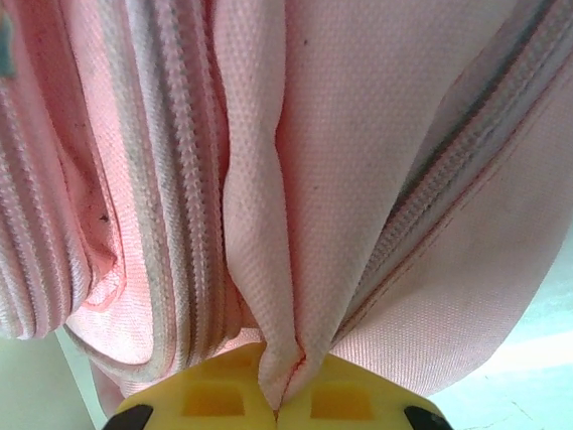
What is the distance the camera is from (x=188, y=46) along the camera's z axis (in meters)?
0.060

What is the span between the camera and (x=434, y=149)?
8.1cm

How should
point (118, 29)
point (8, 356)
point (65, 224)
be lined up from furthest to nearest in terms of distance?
point (8, 356) > point (65, 224) > point (118, 29)

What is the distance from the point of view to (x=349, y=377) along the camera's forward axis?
0.073m

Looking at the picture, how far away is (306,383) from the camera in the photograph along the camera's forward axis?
7.1cm

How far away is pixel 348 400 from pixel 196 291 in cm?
3.6

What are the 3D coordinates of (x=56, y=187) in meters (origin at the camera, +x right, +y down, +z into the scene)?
(-0.046, -0.005, 0.078)

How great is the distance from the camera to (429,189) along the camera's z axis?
0.271 ft

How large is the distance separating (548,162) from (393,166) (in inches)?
1.78

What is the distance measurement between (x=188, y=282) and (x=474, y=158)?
2.49 inches

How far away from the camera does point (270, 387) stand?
0.225 ft

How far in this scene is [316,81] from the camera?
0.209 ft

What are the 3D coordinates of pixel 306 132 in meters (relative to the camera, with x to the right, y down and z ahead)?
(0.003, -0.014, 0.066)

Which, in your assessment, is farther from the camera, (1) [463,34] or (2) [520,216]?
(2) [520,216]

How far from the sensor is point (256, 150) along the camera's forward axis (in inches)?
2.51

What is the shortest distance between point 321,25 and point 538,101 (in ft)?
0.160

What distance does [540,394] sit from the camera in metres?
0.140

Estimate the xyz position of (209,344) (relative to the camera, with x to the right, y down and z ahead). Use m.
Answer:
(-0.017, 0.029, 0.088)

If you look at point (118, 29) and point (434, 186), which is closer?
point (118, 29)

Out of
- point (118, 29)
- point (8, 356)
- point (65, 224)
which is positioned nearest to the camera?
point (118, 29)

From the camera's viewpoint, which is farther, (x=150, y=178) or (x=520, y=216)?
(x=520, y=216)

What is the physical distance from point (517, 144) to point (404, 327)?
0.169 feet

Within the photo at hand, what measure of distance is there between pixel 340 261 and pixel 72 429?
30.84 inches
